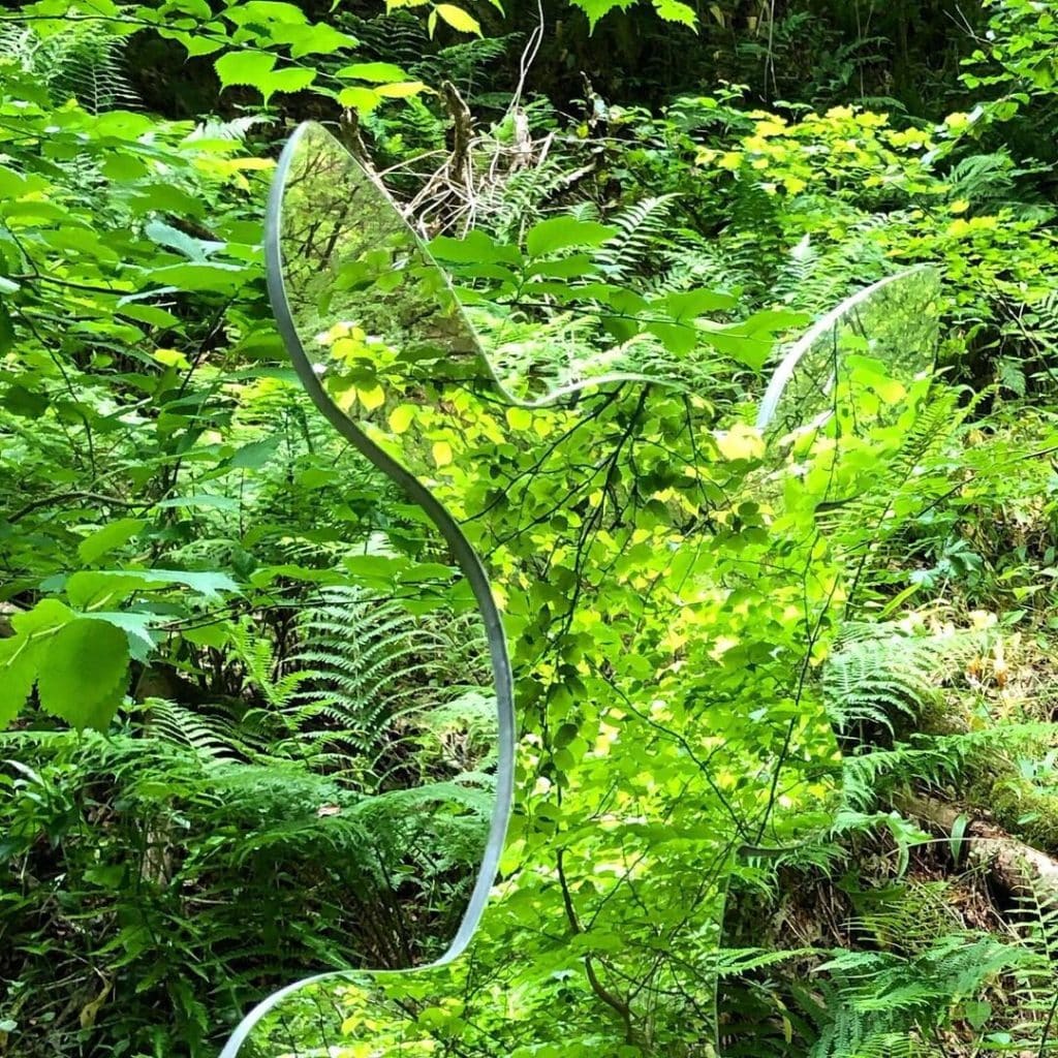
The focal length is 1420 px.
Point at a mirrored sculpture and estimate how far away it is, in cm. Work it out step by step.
Location: (856, 359)
Edges: (767, 433), (938, 289)
Size in pixels = sqrt((938 - 767)^2 + (433 - 289)^2) = 224 px
Actual size: about 27.5 cm
Depth = focal length * actual size / size in pixels = 1420 * 27.5 / 224 = 174.3 cm
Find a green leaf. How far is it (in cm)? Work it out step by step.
Location: (137, 582)
Edges: (66, 588), (232, 582)
Size in pixels = sqrt((232 - 66)^2 + (588 - 582)^2) = 166 px
Actual size: about 15.4 cm
Depth = focal length * actual size / size in pixels = 1420 * 15.4 / 166 = 131.7 cm
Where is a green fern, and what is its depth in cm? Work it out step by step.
Location: (888, 671)
Edges: (825, 696), (981, 634)
Size in pixels = sqrt((981 - 825)^2 + (696 - 634)^2) = 168 px
Actual size: about 34.3 cm
Depth = focal length * actual size / size in pixels = 1420 * 34.3 / 168 = 289.9 cm
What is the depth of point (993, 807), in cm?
284.9
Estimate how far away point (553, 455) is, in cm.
149.6
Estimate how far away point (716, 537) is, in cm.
164.0
